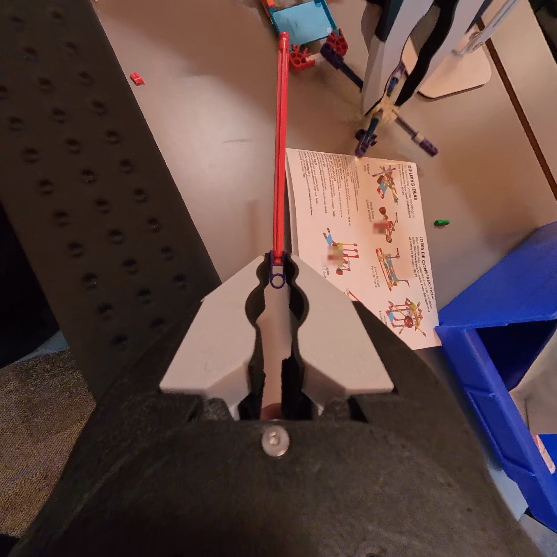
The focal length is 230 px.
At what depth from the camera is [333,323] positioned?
0.084 meters

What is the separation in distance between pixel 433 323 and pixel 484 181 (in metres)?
0.230

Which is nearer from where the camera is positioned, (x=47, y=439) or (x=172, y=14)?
(x=172, y=14)

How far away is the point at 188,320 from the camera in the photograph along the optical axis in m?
0.084

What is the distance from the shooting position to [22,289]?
9.00 inches

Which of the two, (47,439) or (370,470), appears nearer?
(370,470)

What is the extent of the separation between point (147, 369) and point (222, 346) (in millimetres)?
22

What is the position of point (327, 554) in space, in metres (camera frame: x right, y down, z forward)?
(0.008, 0.043, 0.036)

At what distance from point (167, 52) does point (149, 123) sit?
0.235 ft

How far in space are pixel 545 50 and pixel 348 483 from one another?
0.714 meters

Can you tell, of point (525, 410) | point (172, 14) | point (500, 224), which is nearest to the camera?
point (172, 14)

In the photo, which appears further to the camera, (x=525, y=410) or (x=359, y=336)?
(x=525, y=410)

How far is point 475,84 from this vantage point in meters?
0.323

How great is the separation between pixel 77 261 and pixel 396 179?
0.907ft

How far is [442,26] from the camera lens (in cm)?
18.9

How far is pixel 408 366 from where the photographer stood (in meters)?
0.070

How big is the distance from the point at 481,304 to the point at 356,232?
0.131 metres

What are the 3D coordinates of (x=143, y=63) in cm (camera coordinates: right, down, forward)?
(-11.2, -17.8, 19.4)

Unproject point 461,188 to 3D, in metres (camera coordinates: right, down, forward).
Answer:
(0.228, -0.111, 0.292)

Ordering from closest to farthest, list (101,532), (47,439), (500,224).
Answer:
(101,532) → (500,224) → (47,439)

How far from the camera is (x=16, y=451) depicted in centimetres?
76.0

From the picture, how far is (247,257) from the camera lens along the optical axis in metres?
0.199

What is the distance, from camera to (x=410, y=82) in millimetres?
223
